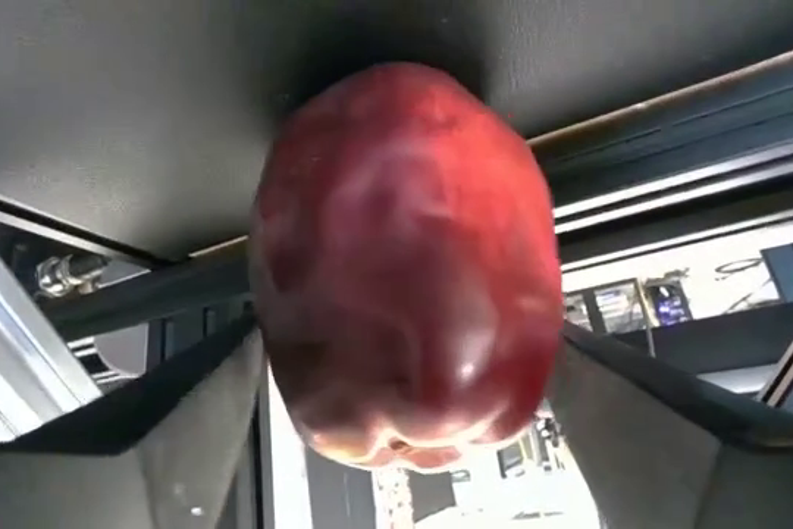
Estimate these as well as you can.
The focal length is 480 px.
Query: does the red fruit fall within 3.1 inches of gripper tips
Result: Yes.
